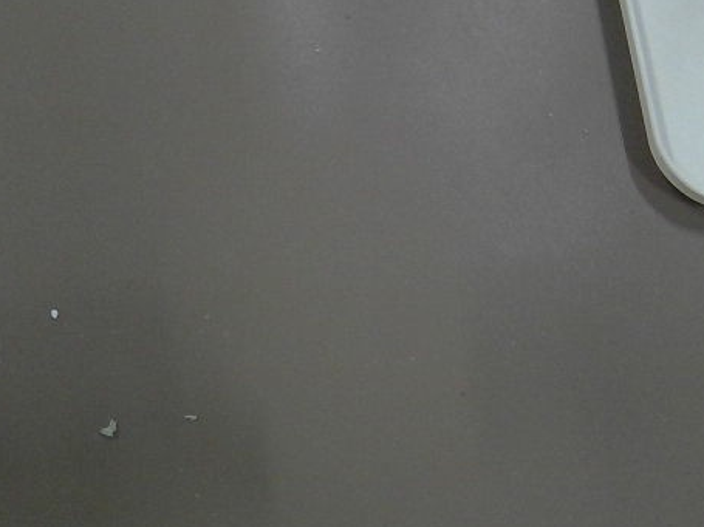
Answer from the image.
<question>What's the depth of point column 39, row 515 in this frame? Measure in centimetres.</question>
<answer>24.7</answer>
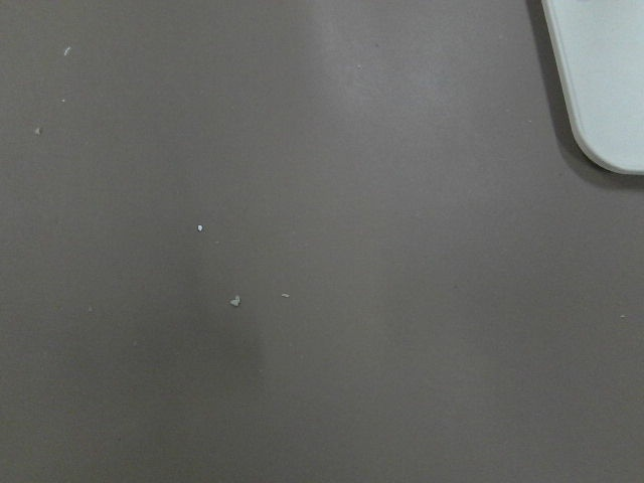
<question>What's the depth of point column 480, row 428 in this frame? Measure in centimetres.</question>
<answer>26.3</answer>
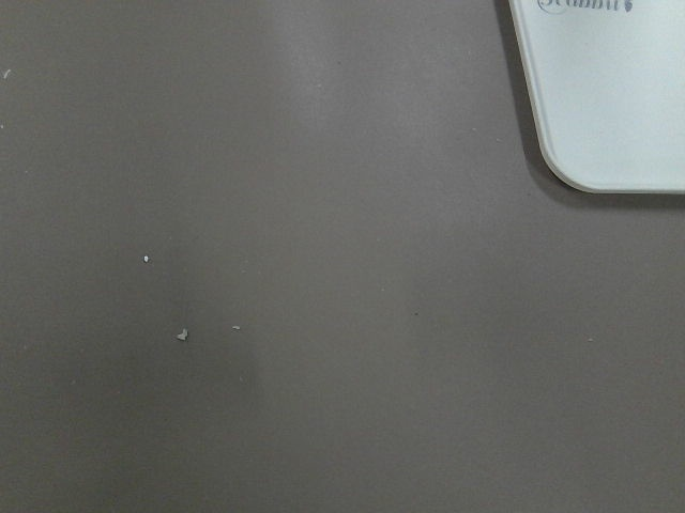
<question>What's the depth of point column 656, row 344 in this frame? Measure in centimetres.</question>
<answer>31.2</answer>
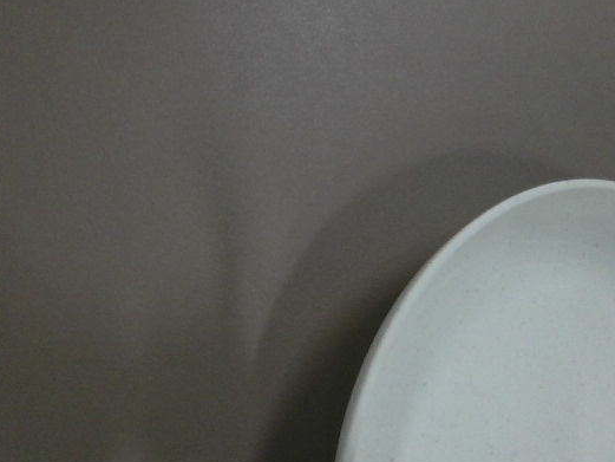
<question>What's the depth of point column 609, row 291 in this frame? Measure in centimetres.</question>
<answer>20.4</answer>
